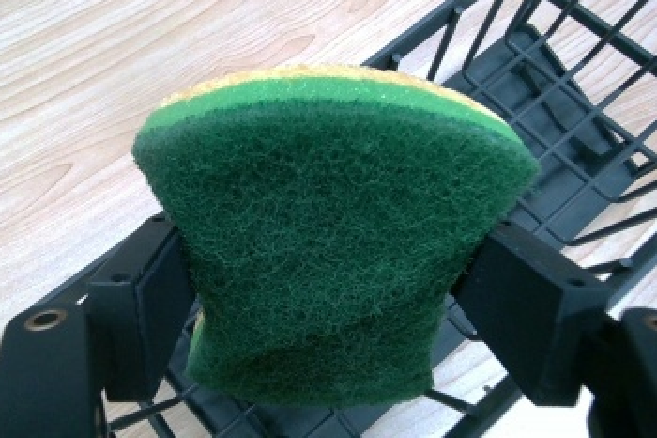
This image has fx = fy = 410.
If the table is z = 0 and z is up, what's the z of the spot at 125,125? approx. 0.0 centimetres
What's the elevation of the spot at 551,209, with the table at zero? approx. 1.7 centimetres
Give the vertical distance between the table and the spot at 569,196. approx. 2.0 centimetres
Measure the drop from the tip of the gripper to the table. approx. 9.4 centimetres
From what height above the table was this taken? approx. 20.5 centimetres
